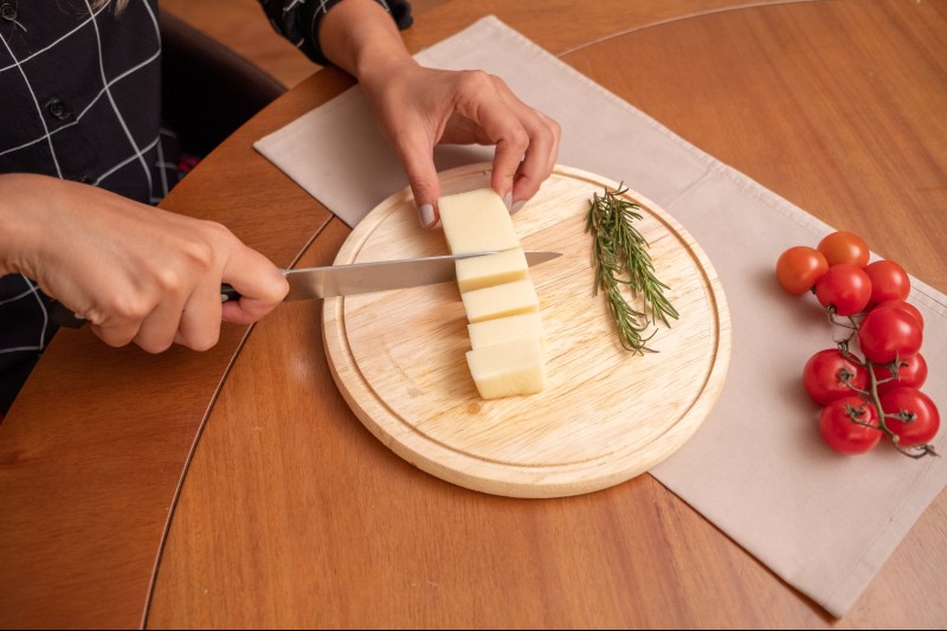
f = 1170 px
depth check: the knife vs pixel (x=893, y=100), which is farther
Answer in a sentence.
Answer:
As for the knife and pixel (x=893, y=100), the farther away is pixel (x=893, y=100).
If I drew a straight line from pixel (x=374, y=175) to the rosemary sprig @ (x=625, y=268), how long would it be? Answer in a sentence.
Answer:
Measured point to point, pixel (x=374, y=175) and the rosemary sprig @ (x=625, y=268) are 20.5 cm apart.
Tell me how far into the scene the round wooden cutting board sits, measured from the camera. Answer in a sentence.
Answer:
The depth at the round wooden cutting board is 74.8 cm.
